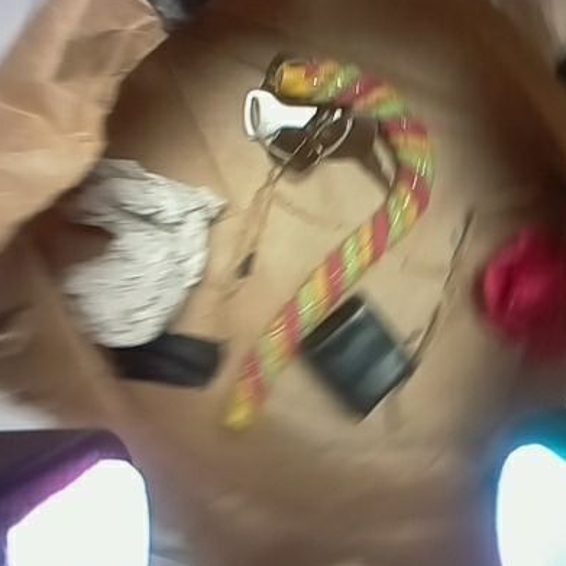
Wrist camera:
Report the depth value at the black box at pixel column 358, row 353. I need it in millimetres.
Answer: 229 mm
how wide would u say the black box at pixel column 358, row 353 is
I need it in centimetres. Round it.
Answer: 4 cm
